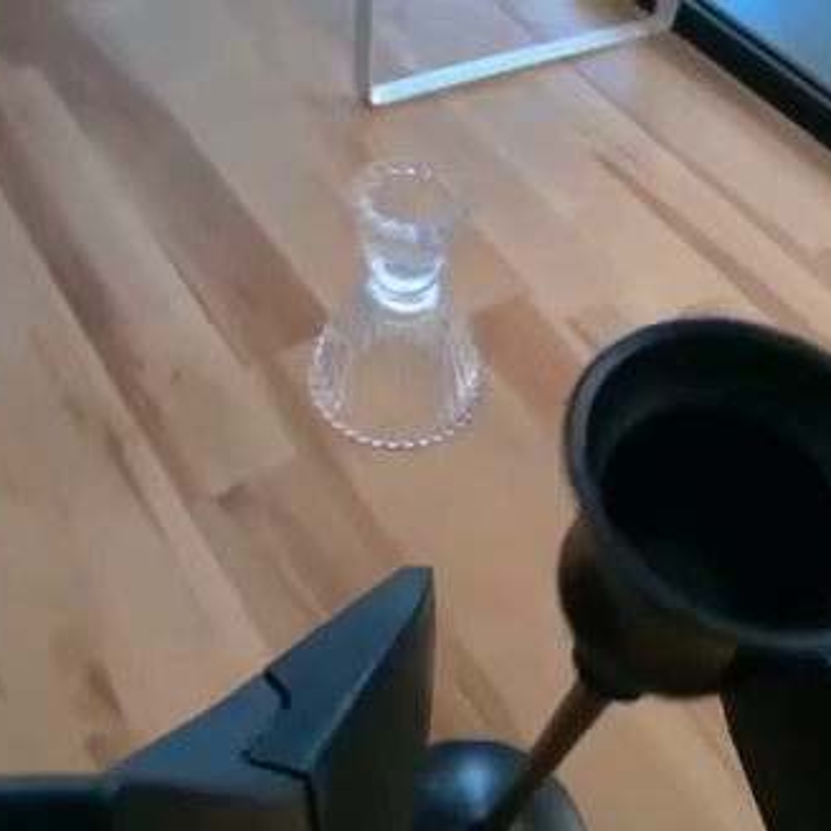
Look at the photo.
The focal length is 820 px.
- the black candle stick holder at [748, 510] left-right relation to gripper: right
